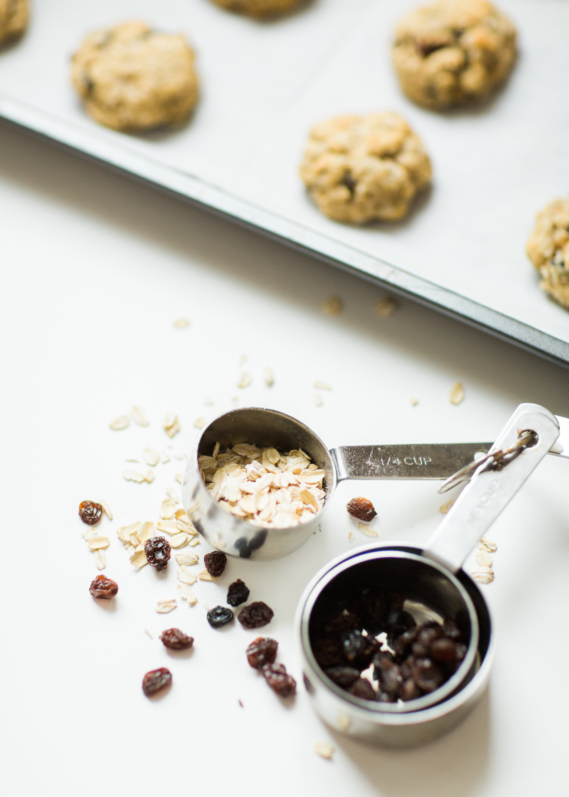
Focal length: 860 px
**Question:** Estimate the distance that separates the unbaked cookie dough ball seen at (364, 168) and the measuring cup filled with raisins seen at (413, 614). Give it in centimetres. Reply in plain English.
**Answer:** The distance of the unbaked cookie dough ball seen at (364, 168) from the measuring cup filled with raisins seen at (413, 614) is about 18.9 centimeters.

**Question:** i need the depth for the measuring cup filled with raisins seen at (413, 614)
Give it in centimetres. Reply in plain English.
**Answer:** The measuring cup filled with raisins seen at (413, 614) has a depth from the camera of 29.2 centimeters.

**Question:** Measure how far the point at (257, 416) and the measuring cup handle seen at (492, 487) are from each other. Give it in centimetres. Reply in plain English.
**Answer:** The vector from the point at (257, 416) to the measuring cup handle seen at (492, 487) has a length of 8.6 centimeters.

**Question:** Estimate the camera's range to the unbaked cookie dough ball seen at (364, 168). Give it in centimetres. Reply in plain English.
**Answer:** The camera is separated from the unbaked cookie dough ball seen at (364, 168) by 36.9 centimeters.

